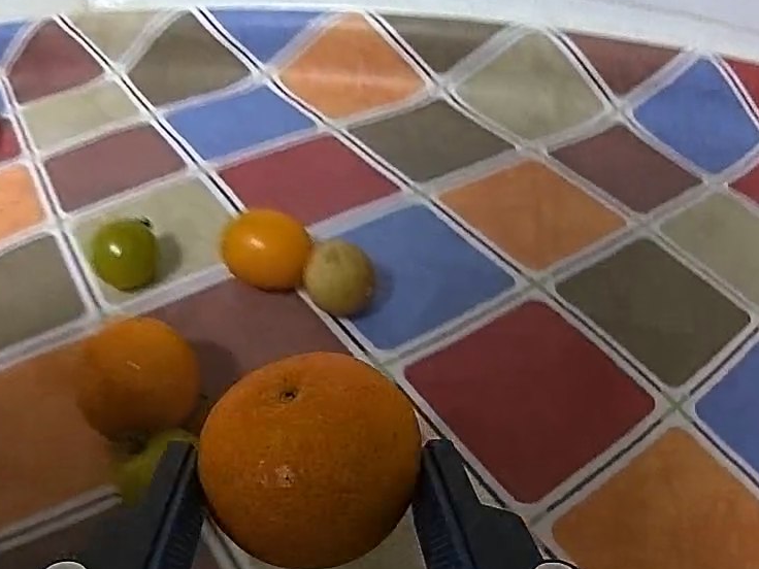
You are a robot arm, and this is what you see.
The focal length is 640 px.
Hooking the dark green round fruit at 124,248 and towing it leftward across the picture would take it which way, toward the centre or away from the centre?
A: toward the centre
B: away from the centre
B
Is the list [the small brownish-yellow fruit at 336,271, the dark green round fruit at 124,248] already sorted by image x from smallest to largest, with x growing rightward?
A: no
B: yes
A
